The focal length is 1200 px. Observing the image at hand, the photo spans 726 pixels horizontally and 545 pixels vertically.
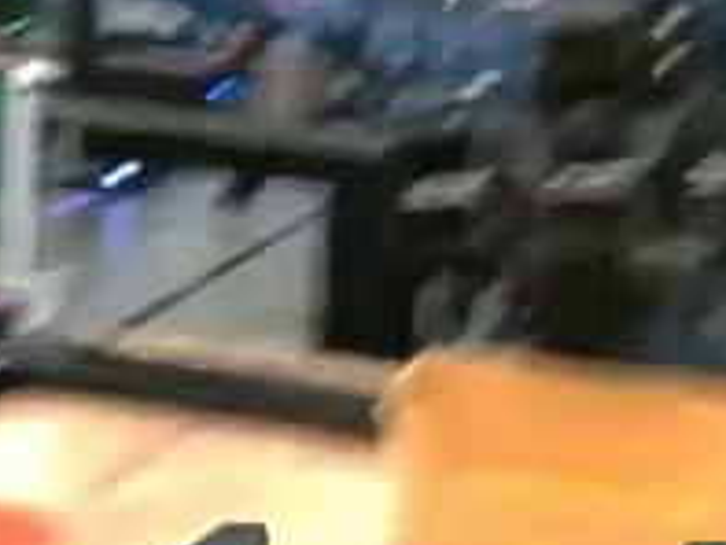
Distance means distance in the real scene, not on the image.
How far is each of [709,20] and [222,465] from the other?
1.205 feet

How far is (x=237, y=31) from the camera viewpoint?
5.247ft

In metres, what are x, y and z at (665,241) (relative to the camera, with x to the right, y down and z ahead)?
(0.143, -0.014, 0.567)

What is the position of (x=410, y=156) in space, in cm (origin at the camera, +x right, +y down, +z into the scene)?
(5.4, -12.5, 133.6)

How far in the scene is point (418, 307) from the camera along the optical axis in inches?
54.29

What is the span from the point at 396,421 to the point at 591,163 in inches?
6.24

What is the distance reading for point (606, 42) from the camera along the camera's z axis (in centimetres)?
58.0

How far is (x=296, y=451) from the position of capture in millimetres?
750

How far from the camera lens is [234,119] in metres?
1.394

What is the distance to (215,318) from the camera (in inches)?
161.98

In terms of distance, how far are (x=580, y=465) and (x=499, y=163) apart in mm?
207

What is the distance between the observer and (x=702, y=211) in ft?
1.881

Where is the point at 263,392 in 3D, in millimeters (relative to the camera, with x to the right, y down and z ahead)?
(-67, 83, 811)

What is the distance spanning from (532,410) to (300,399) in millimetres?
185

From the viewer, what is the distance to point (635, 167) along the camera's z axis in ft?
1.849

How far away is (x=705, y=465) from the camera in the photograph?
2.177 feet
